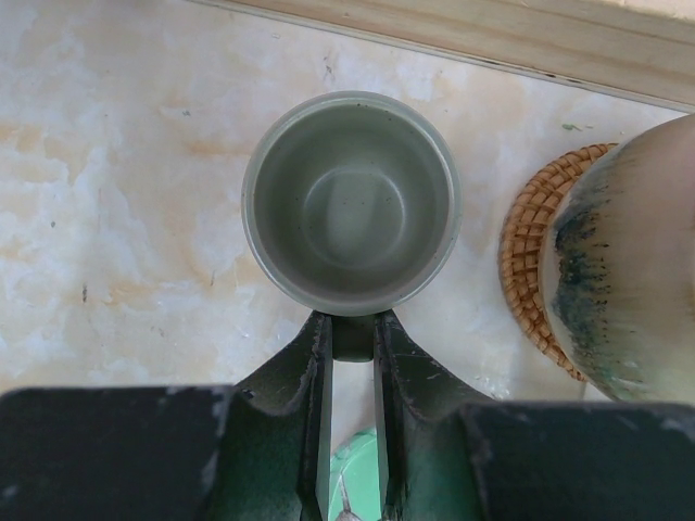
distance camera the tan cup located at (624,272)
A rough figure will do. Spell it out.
eleven centimetres
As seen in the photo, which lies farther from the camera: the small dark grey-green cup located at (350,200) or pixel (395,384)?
the small dark grey-green cup located at (350,200)
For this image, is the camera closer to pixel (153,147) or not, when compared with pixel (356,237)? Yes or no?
no
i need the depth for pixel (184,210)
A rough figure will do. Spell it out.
nineteen centimetres
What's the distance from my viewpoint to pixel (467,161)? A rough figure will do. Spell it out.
nineteen centimetres
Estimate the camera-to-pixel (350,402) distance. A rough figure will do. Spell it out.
eighteen centimetres
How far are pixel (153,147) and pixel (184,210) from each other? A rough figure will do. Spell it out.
three centimetres
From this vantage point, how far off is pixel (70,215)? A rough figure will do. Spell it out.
nineteen centimetres
